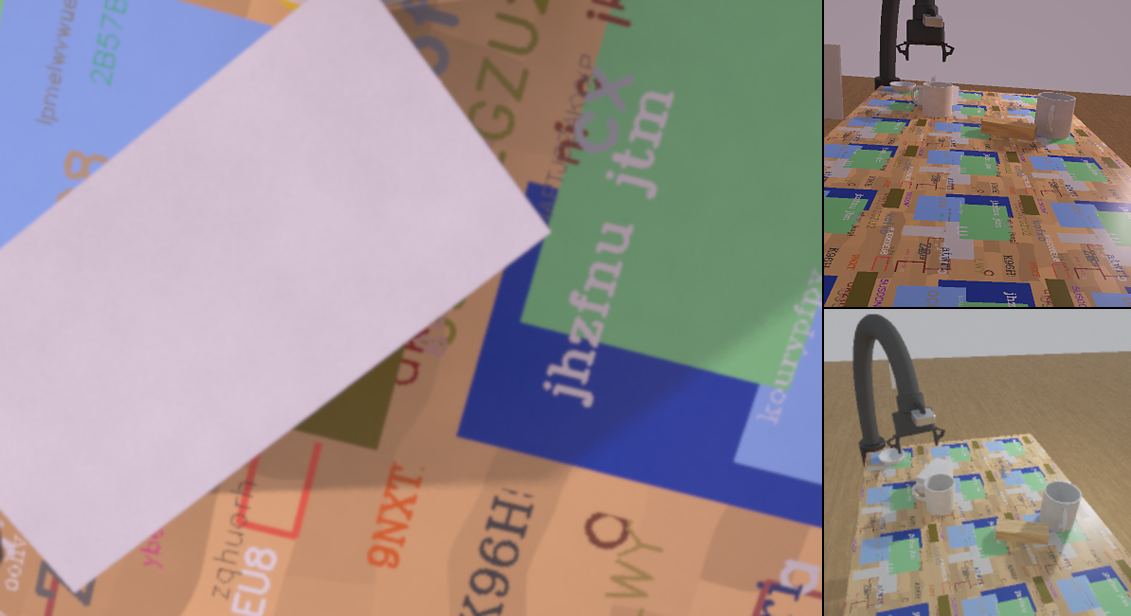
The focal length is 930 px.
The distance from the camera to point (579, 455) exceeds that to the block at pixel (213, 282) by 6.2 cm.
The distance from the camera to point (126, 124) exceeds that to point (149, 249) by 4.8 cm.
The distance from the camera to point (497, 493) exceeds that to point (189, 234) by 6.4 cm.
